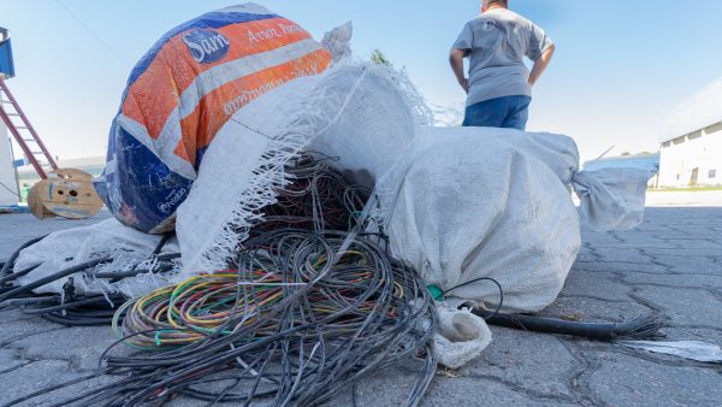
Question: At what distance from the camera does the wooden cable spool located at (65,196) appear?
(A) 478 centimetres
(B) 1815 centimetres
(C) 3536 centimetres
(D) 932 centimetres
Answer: A

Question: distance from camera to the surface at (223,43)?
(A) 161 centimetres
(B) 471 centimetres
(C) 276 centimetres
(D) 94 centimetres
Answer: A

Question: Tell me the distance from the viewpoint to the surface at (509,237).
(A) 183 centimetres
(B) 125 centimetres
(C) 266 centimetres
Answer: B

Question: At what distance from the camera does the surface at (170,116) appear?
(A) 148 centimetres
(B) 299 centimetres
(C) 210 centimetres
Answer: A

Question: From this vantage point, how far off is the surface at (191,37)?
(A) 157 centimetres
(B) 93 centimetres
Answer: A

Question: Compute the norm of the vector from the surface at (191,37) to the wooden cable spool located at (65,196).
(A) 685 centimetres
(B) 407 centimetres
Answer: B

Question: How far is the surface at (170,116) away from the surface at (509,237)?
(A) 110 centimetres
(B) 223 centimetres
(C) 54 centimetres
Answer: A

